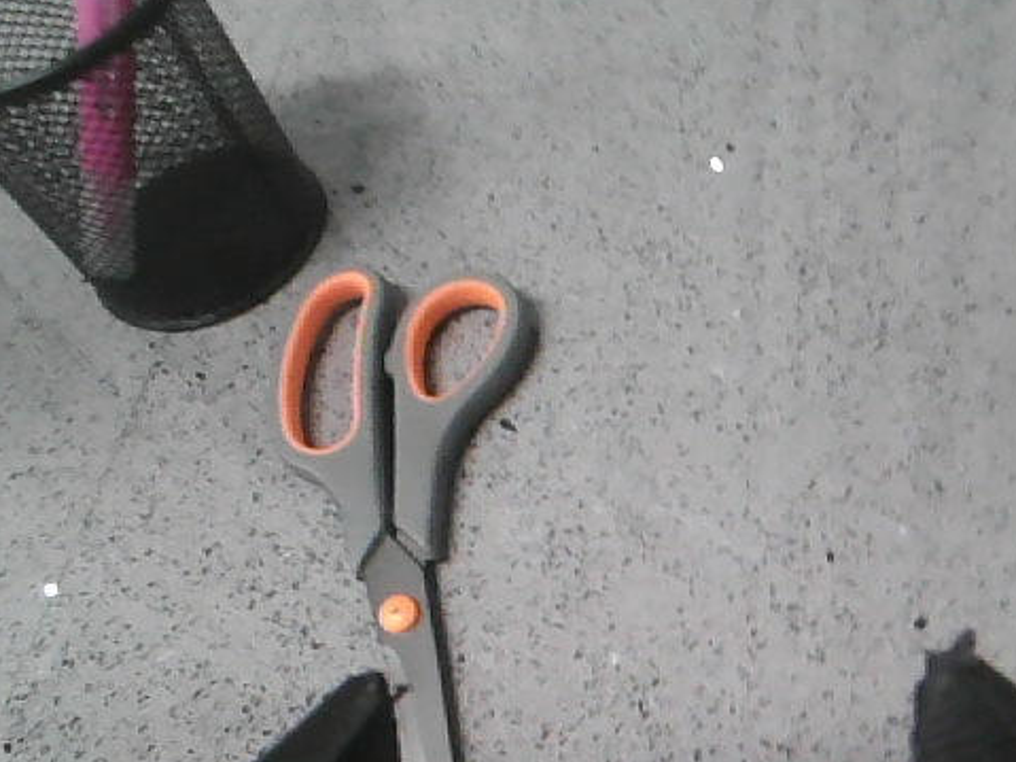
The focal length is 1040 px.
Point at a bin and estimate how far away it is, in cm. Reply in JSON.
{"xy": [191, 206], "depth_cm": 31.9}
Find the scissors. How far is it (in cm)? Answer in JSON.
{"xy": [391, 504], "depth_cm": 28.2}
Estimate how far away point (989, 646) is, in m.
0.240
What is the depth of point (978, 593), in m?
0.247
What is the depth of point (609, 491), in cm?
28.1
